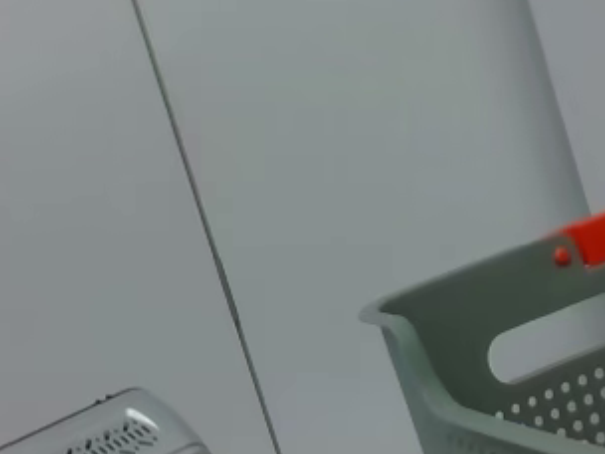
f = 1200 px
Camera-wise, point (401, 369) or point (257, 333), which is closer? point (401, 369)
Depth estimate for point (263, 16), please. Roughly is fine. about 87 cm
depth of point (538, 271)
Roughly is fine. about 61 cm
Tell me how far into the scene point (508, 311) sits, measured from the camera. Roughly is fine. about 61 cm
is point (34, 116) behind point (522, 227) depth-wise no
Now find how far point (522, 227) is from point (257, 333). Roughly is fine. about 23 cm
